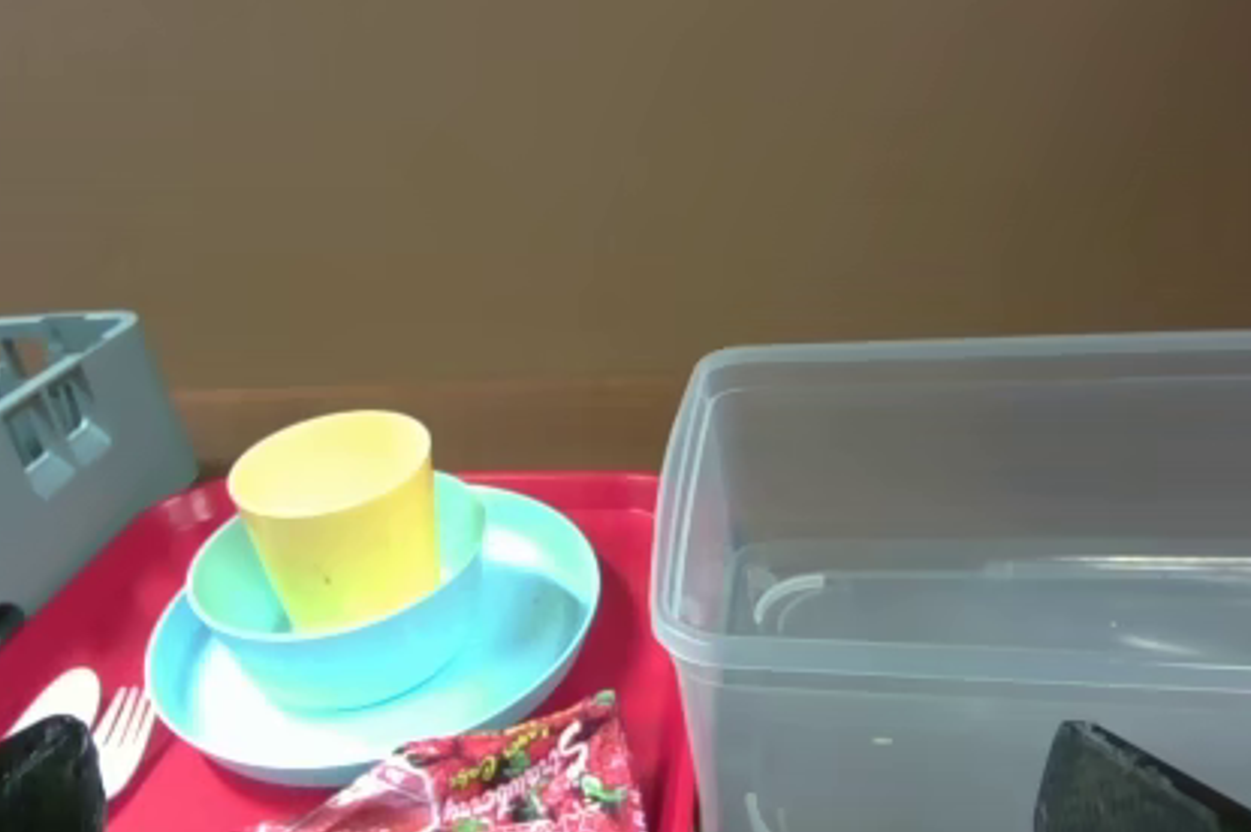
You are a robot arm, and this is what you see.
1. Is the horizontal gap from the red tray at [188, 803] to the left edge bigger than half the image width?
no
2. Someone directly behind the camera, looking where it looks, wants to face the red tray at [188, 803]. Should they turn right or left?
left
